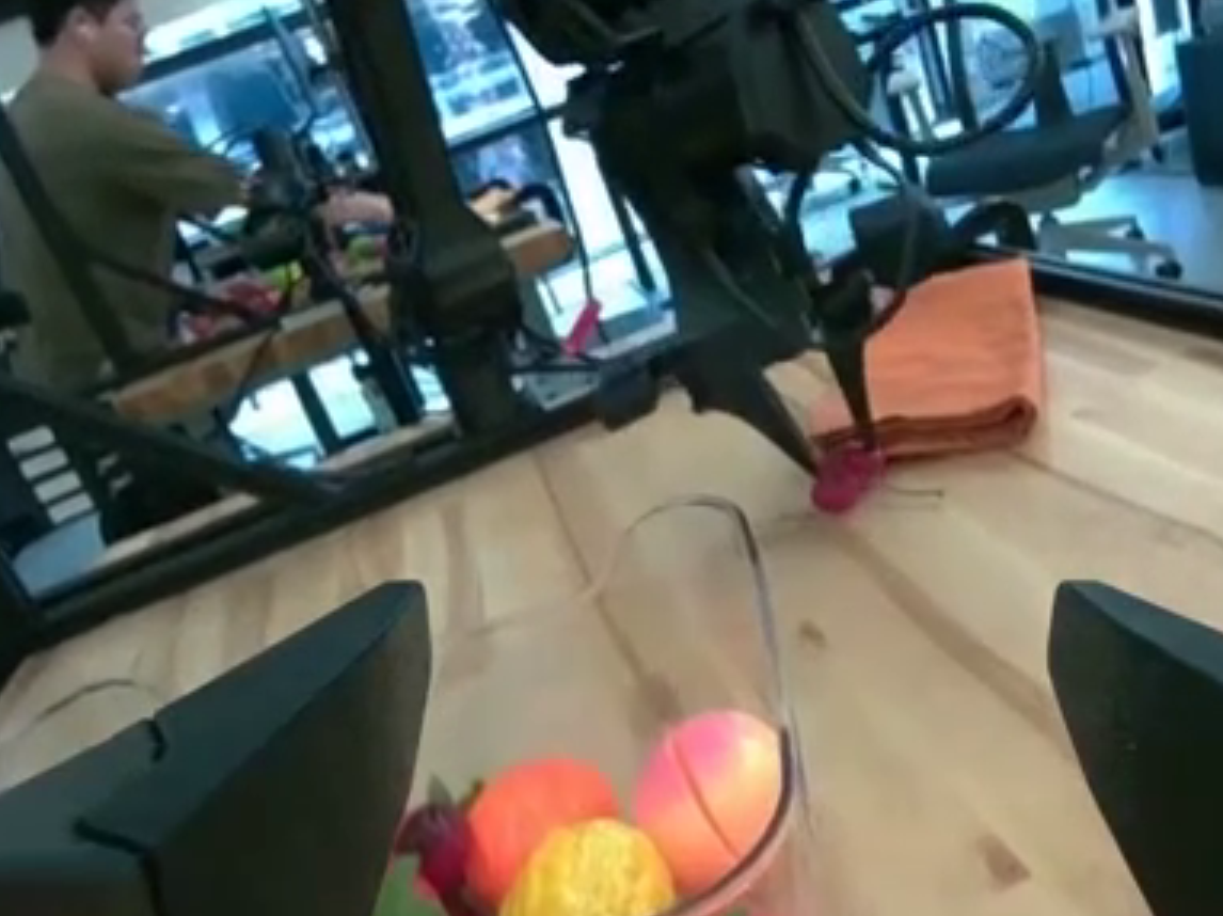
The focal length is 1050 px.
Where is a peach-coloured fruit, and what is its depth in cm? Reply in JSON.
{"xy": [725, 789], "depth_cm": 29.5}
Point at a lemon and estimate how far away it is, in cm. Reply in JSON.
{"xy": [587, 901], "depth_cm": 26.7}
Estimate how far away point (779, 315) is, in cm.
42.4
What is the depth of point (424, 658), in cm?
10.3
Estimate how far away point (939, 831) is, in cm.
31.3
